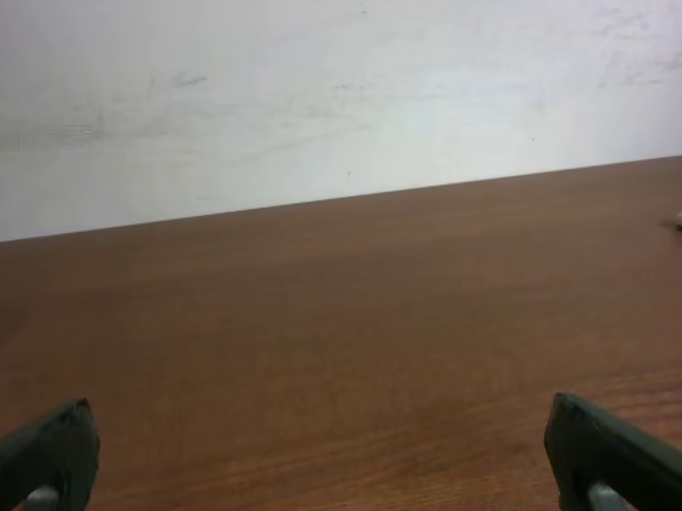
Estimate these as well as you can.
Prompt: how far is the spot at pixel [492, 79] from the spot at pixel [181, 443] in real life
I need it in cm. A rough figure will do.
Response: ~55 cm

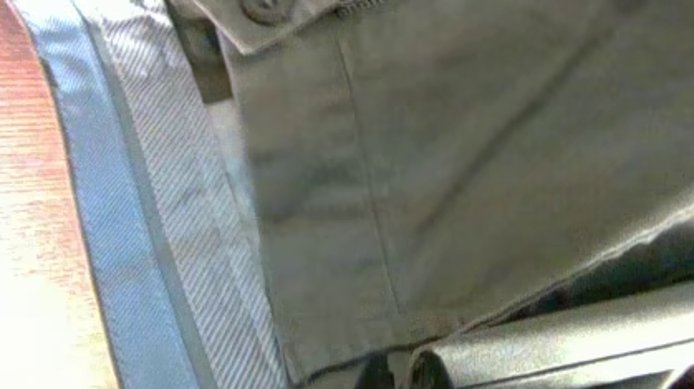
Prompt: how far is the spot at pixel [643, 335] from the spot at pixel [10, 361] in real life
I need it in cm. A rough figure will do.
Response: ~25 cm

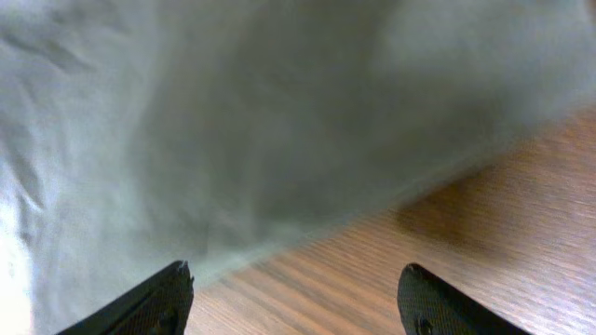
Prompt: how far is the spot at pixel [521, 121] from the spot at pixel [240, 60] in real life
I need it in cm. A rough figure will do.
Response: ~12 cm

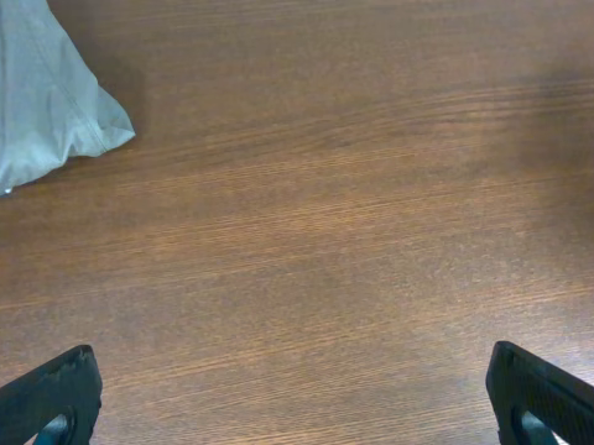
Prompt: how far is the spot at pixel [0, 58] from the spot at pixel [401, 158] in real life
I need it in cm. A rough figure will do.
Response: ~36 cm

